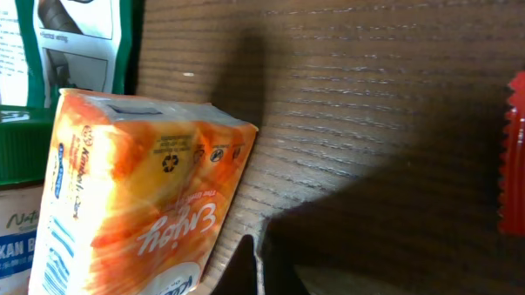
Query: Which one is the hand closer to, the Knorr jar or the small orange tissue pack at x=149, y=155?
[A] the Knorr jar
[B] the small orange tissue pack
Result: B
